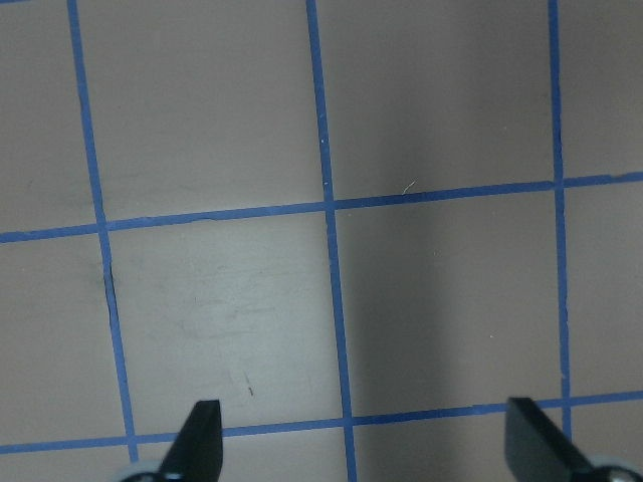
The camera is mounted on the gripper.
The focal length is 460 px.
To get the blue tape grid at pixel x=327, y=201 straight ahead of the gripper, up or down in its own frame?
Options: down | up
up

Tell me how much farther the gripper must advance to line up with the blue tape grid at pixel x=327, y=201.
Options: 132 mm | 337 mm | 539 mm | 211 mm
337 mm

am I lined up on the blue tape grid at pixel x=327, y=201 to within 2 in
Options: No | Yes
No

